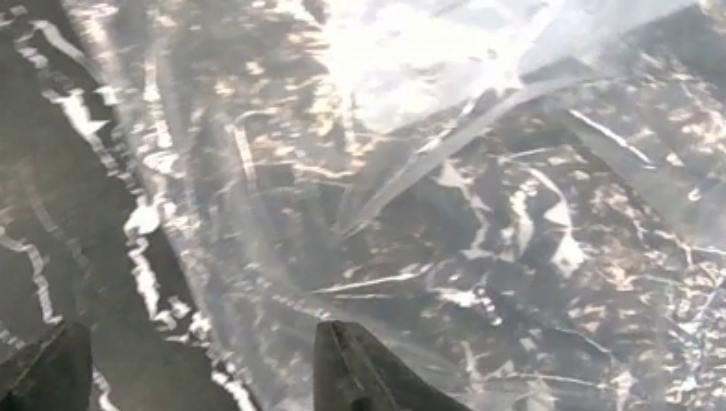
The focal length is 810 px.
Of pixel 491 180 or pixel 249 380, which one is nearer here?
pixel 491 180

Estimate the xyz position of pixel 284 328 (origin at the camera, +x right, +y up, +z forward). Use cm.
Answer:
(-2.6, -4.0, 25.7)

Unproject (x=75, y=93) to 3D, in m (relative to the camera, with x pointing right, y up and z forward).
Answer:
(-0.093, 0.036, 0.250)

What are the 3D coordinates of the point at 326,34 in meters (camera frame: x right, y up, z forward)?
(-0.011, 0.049, 0.235)

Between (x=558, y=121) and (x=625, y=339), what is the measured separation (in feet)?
0.216

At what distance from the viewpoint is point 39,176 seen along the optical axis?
0.848ft

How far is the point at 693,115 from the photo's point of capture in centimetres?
22.6

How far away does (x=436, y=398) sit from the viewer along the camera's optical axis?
106 mm

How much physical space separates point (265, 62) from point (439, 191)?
6.4 cm

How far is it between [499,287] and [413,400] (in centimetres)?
14.2

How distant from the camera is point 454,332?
248 millimetres

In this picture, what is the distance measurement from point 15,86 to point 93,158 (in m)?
0.036

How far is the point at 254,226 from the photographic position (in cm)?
25.1

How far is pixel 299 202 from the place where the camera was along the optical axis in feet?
0.811

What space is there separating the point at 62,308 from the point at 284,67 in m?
0.115

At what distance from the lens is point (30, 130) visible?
0.838 feet

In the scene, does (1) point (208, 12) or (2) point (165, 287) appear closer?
(1) point (208, 12)

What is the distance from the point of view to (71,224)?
26.0 cm

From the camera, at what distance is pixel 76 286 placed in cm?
26.5

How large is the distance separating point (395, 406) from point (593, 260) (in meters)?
0.148
